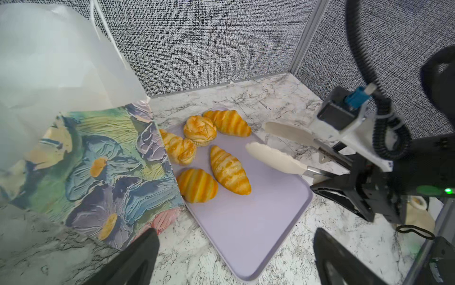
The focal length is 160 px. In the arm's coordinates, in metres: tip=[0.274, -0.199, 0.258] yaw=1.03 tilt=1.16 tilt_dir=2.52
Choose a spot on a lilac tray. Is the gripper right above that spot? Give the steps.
Lilac tray: at (247, 225)
Going straight down, the gripper lands at: (207, 270)
Gap right in the picture ≈ 0.077 m
Gap up in the picture ≈ 0.074 m
Picture right, in the arm's axes = (cos(yaw), sin(yaw)) = (cos(1.03), sin(1.03)) = (0.515, 0.857)
Picture up, in the arm's axes = (-sin(yaw), cos(yaw)) = (-0.857, 0.515)
Move = gap right * picture right + gap up * picture up = 0.077 * (0.515, 0.857) + 0.074 * (-0.857, 0.515) = (-0.024, 0.104) m
Target = tip + move = (0.274, -0.199) + (-0.024, 0.104) = (0.250, -0.095) m
Distance to move = sqrt((-0.024)^2 + 0.104^2) = 0.107 m
Lined up (within 0.02 m)? 0.107 >= 0.02, so no
